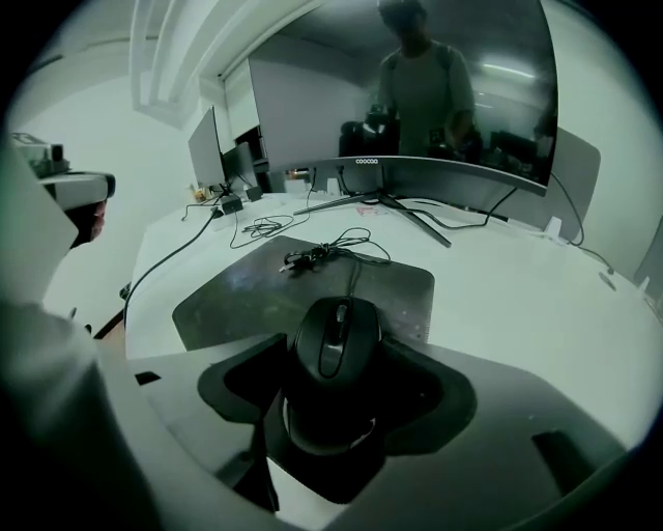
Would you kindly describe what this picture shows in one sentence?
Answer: A gripper's dark jaws are around a black computer mouse above a white desk, with a dark mat, tangled cables and a large curved monitor reflecting a person.
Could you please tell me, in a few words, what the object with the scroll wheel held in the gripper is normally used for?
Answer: Controlling a computer's cursor
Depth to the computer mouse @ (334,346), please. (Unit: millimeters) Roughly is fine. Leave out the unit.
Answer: 80
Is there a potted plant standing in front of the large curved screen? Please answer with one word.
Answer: No
